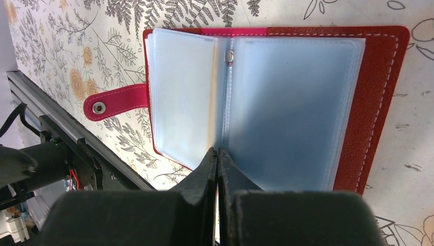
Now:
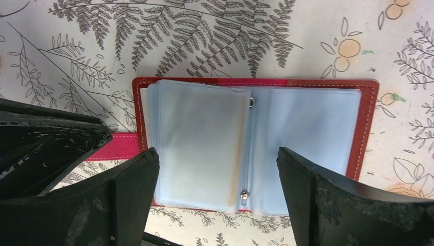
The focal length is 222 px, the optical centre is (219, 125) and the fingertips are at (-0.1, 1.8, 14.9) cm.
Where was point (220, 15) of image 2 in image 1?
out of view
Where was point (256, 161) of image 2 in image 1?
[231, 122]
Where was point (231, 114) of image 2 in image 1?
[205, 65]
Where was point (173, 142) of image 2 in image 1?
[164, 92]
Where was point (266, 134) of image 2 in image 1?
[241, 92]
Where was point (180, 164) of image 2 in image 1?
[169, 114]
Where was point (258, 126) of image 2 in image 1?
[234, 82]
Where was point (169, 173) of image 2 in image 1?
[162, 124]
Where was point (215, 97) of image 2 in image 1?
[192, 45]
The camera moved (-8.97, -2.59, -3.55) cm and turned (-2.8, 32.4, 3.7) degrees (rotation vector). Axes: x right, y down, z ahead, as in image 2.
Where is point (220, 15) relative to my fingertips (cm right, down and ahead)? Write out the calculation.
Same point in image 1: out of view, so can't triangulate
Depth by eye ≈ 13.5 cm
Right of the camera = (x − centre x) × depth / focal length = (220 − 219) × 13.5 / 222 = 0.1 cm
Down from the camera = (y − centre y) × depth / focal length = (15 − 125) × 13.5 / 222 = -6.7 cm
Offset = (right, down, depth) − fingertips = (0.1, -6.7, 13.5) − (-0.1, 1.8, 14.9) = (0.2, -8.5, -1.4) cm
Would the fingertips close on that exact spot? no
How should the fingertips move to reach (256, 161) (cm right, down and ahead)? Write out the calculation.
Same point in image 1: (231, 122)
Lens distortion: small
With the camera's turn undone = (231, 122) rotated by (2.8, -32.4, -3.7) degrees = (94, 113)
Shift in x = 94 − 256 = -162 px
Pixels from centre = 94 − 219 = -125 px
Depth = (focal length × move right − pixels from centre × move ahead) / shift = (222 × (-8.97) − (-125) × (-3.55)) / (-162) = (-1991.34 − 443.75) / (-162) = -2435.09 / (-162) = 15.0 cm
Right of the camera = (x − centre x) × depth / focal length = (256 − 219) × 15.0 / 222 = 2.5 cm
Down from the camera = (y − centre y) × depth / focal length = (161 − 125) × 15.0 / 222 = 2.4 cm
Offset = (right, down, depth) − fingertips = (2.5, 2.4, 15.0) − (-0.1, 1.8, 14.9) = (2.6, 0.6, 0.1) cm
Would the fingertips close on that exact spot? maybe
